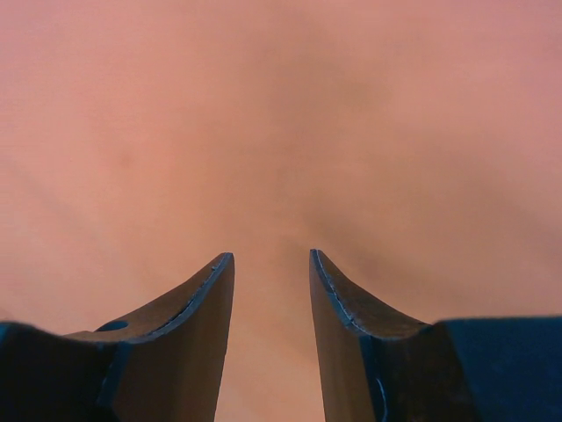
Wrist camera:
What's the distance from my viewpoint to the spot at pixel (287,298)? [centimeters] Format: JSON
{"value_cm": 21.3}
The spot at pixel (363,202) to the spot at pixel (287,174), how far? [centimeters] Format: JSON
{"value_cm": 4.5}
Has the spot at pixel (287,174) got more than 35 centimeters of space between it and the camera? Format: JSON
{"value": false}
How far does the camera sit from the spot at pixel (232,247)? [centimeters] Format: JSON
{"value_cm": 21.4}
